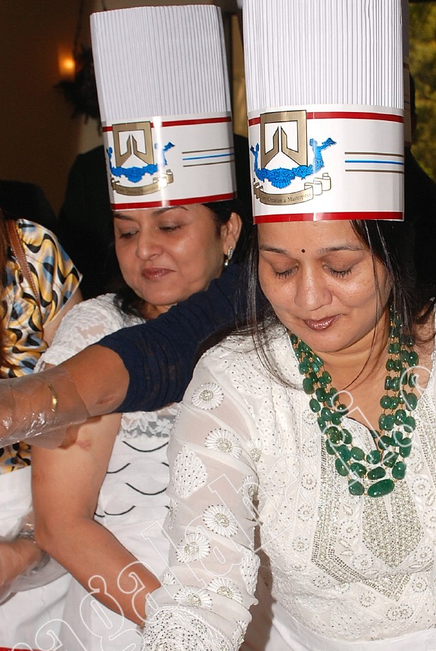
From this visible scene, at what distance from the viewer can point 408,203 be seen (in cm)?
167

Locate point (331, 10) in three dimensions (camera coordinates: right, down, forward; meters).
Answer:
(0.15, -0.40, 1.38)

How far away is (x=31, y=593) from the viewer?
6.38ft

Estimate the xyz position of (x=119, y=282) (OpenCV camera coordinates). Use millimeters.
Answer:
(-183, -79, 2002)

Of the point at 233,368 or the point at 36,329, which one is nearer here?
the point at 233,368

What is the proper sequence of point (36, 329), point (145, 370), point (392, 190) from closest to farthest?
point (392, 190) → point (145, 370) → point (36, 329)

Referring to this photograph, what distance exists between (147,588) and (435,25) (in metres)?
3.40

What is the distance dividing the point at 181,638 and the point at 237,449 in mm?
279

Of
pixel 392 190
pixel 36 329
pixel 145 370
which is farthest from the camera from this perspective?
pixel 36 329

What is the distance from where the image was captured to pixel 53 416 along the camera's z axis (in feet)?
5.18

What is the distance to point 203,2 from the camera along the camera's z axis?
15.8ft

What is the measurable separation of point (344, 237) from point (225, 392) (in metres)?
0.28

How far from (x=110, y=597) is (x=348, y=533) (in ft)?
1.70

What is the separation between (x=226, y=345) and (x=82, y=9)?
397 centimetres

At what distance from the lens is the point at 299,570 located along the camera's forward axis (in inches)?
57.7

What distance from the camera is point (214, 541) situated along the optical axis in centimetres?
132

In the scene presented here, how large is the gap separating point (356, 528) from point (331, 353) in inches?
9.4

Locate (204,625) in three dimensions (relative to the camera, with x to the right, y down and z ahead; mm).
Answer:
(-17, 360, 1259)

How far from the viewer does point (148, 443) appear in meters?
1.83

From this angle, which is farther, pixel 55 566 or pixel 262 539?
pixel 55 566

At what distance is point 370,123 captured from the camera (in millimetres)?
1404

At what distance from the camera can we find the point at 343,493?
1438 millimetres

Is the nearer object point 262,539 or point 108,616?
point 262,539
